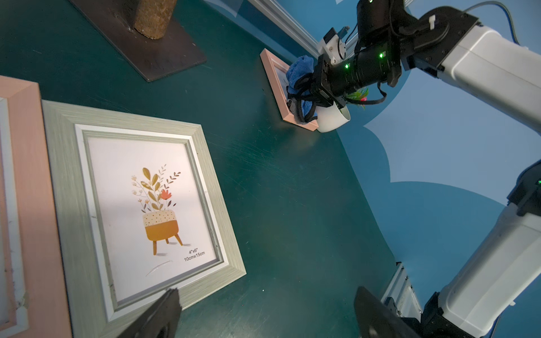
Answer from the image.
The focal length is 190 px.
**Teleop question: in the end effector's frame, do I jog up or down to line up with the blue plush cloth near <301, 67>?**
up

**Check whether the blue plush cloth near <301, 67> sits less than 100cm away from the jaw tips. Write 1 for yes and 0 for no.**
1

